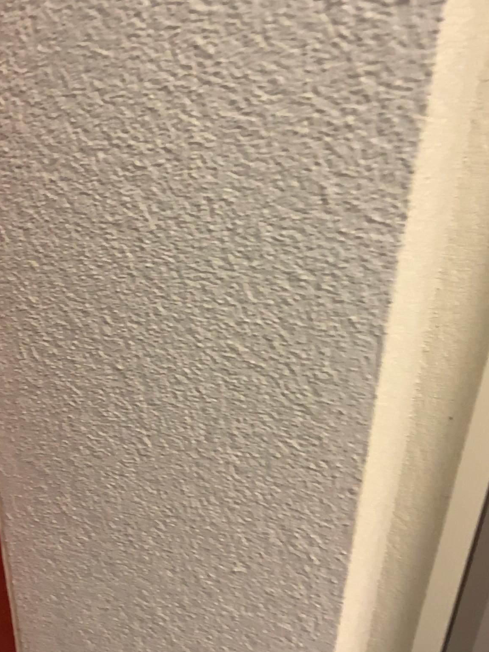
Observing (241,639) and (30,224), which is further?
(241,639)

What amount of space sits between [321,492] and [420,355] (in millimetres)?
343

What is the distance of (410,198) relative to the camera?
0.34m

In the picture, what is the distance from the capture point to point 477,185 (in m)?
0.63

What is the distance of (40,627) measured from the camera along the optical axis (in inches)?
25.6

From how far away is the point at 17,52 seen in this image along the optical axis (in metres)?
0.39

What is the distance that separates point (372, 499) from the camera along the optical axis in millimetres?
442

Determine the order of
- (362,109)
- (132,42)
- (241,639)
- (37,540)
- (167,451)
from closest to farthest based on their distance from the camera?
1. (362,109)
2. (132,42)
3. (167,451)
4. (241,639)
5. (37,540)

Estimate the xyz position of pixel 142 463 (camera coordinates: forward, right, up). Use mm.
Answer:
(490, -73, -99)

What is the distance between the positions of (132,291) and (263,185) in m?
0.12

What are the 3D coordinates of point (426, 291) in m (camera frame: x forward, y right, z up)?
(0.48, 0.13, 0.02)

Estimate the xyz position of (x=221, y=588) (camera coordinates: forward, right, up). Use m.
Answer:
(0.51, -0.02, -0.20)

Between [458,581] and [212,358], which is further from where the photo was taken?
[458,581]

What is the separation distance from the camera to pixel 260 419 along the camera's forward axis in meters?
0.43

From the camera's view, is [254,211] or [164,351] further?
[164,351]

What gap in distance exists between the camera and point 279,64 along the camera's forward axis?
1.07ft

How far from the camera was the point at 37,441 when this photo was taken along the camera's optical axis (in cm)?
53

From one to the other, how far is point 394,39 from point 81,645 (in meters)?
0.58

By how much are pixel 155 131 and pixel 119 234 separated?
70 millimetres

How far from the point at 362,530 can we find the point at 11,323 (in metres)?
0.28

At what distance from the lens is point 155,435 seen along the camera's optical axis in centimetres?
47

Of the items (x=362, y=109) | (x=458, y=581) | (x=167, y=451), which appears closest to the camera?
(x=362, y=109)

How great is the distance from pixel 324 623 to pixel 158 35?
0.40 meters
